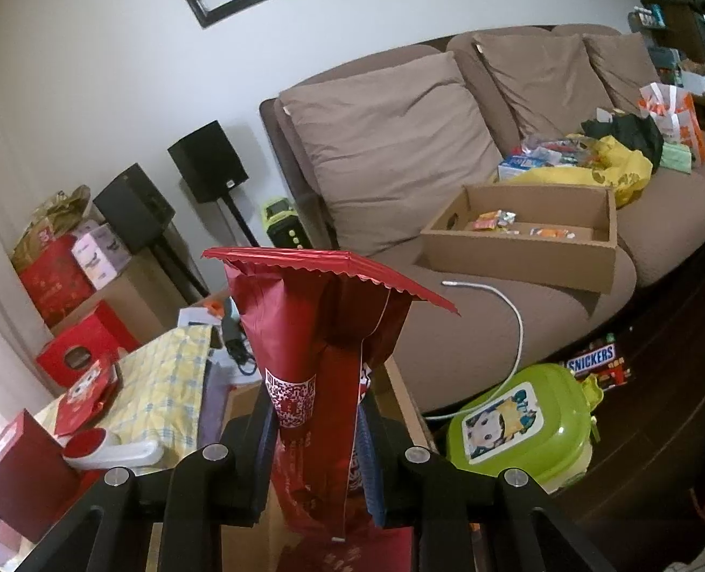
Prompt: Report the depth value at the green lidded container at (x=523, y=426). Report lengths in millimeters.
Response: approx. 430mm

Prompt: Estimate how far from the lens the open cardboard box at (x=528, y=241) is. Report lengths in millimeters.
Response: approx. 484mm

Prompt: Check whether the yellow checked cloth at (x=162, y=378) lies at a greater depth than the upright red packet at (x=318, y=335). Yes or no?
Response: yes

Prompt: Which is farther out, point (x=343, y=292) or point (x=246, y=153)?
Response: point (x=246, y=153)

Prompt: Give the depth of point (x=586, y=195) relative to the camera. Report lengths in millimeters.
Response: approx. 548mm

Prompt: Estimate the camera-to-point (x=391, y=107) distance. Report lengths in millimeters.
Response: approx. 792mm

